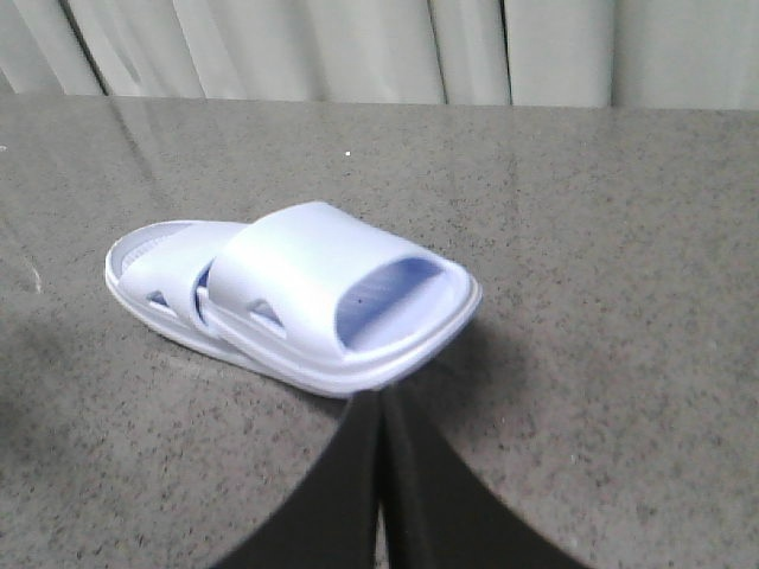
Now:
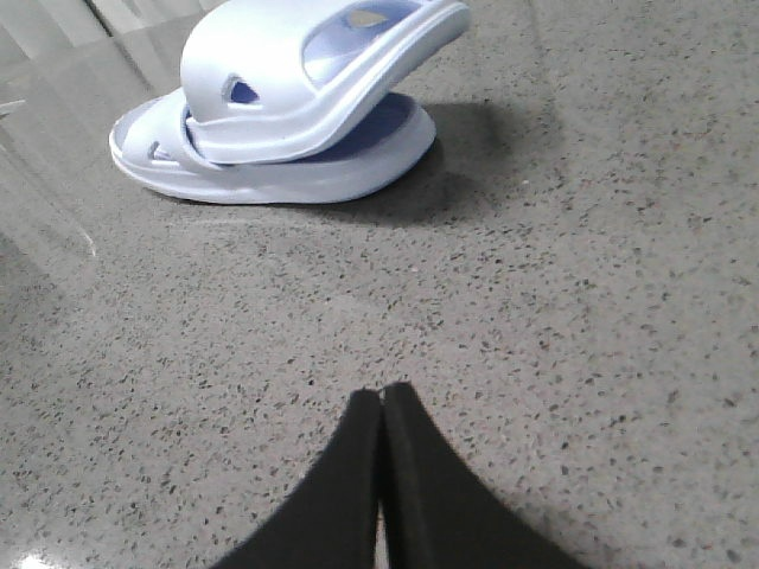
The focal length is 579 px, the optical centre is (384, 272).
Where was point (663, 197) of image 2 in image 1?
[618, 476]
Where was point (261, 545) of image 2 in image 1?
on the gripper
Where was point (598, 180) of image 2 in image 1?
[564, 439]
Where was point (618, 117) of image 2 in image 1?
[585, 371]
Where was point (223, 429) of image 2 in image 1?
out of view
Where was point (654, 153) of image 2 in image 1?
[614, 423]
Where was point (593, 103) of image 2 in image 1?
[565, 347]
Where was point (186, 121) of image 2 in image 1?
[198, 289]
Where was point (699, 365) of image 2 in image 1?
out of view
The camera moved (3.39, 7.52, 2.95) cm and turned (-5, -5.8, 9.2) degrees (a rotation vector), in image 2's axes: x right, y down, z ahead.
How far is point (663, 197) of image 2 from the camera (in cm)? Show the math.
In image 1: (618, 476)
Lens distortion: small
Corrected for the turn = (618, 476) rotated by (5, 5.8, -9.2) degrees = (709, 384)
Shift in y = 384 - 197 = 187 px
Pixels from centre = 384 - 272 = 112 px
Depth = (focal length * move down - pixels from centre * move ahead) / shift = (579 * 7.52 - 112 * 2.95) / 187 = (4354.08 - 330.4) / 187 = 4023.68 / 187 = 21.5 cm
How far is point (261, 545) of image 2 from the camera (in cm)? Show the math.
In image 1: it moves with the camera, so can't triangulate
Estimated depth ~ 6.5 cm
